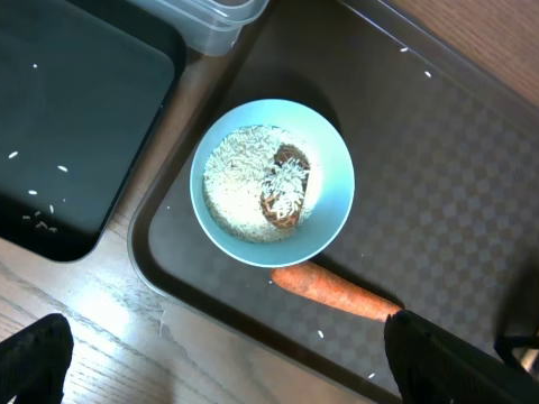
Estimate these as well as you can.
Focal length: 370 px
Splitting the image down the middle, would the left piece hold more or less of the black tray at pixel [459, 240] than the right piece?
less

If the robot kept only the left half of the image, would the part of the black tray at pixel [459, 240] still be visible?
no

